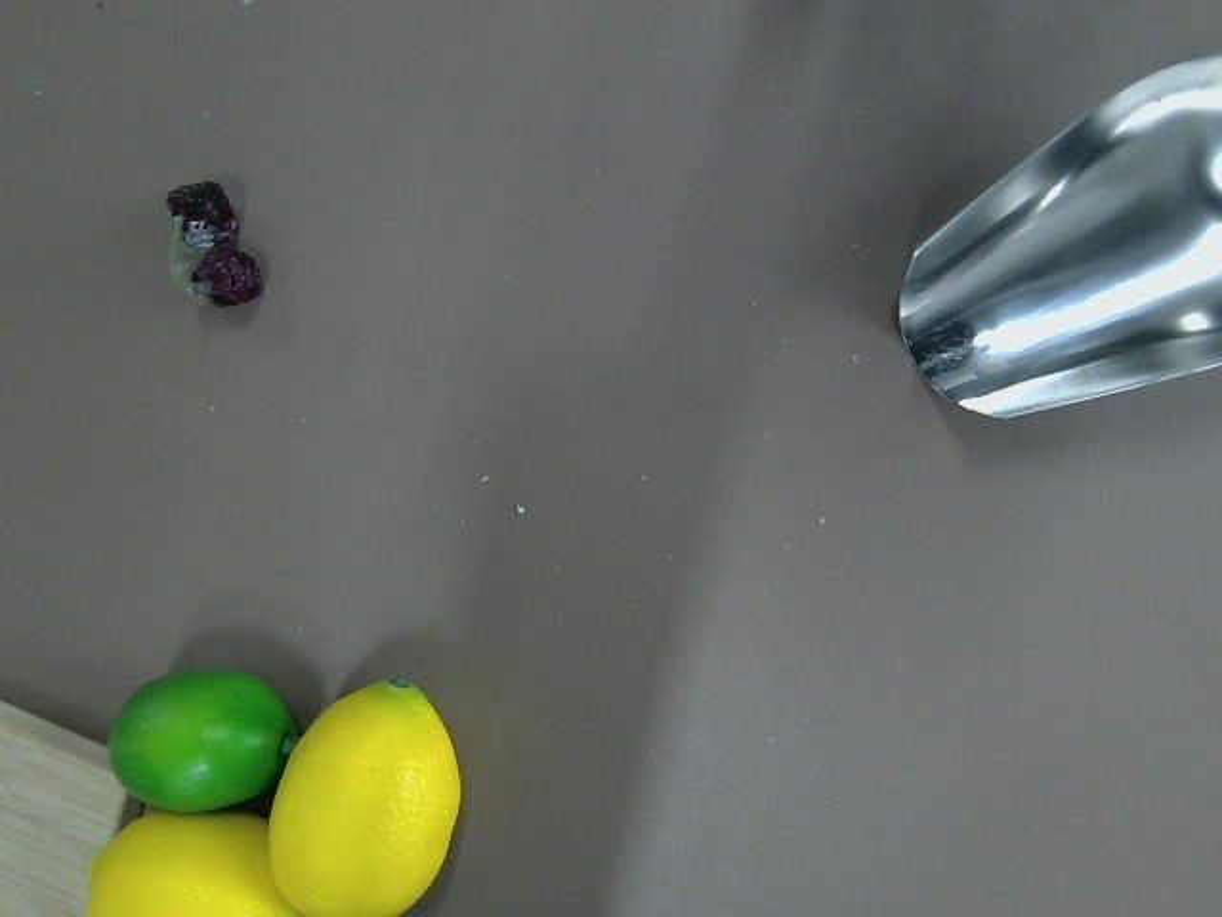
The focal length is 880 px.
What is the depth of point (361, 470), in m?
0.364
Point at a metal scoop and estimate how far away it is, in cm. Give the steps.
Pixel: (1072, 287)
Edges: (1048, 143), (1109, 392)
Apparent size = sqrt((1109 - 1048)^2 + (392 - 143)^2) = 256 px
Actual size ≈ 8.9 cm
Depth = focal length * actual size / apparent size = 880 * 8.9 / 256 = 30.6 cm
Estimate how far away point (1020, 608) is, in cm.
32.4
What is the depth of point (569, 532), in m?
0.350
